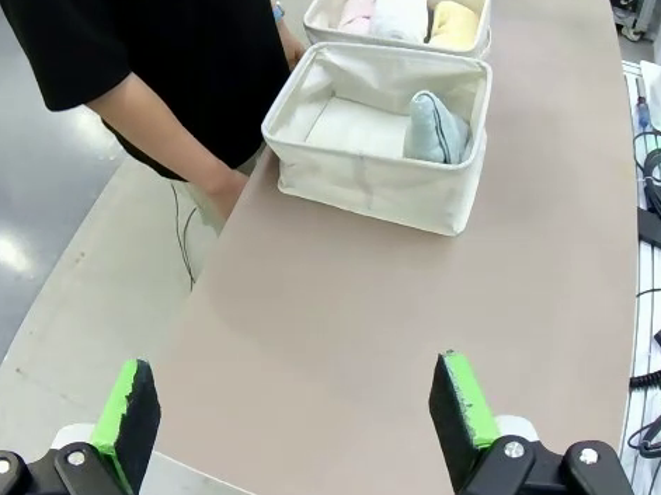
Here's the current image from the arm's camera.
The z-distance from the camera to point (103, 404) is 57 in.
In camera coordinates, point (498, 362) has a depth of 23 in.
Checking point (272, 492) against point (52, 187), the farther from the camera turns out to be point (52, 187).
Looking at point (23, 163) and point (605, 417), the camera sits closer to point (605, 417).
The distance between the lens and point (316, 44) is 29 in.
